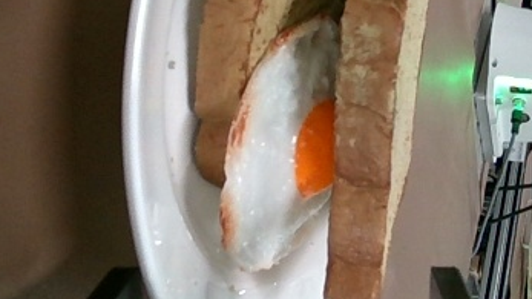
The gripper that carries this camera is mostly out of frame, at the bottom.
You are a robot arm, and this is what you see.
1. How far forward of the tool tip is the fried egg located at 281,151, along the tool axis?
About 32 mm
